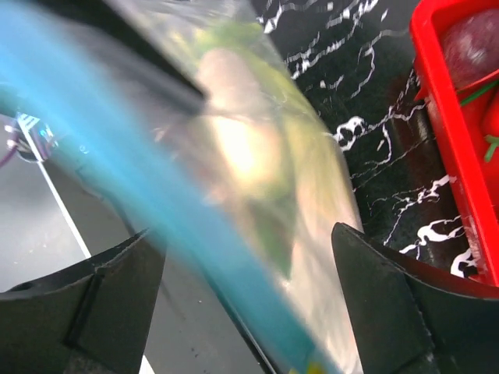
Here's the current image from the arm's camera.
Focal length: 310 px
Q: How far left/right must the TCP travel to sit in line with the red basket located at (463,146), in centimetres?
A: right: 15.8
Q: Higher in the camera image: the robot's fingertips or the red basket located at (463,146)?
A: the red basket located at (463,146)
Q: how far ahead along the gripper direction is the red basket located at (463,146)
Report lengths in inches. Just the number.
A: 3.4
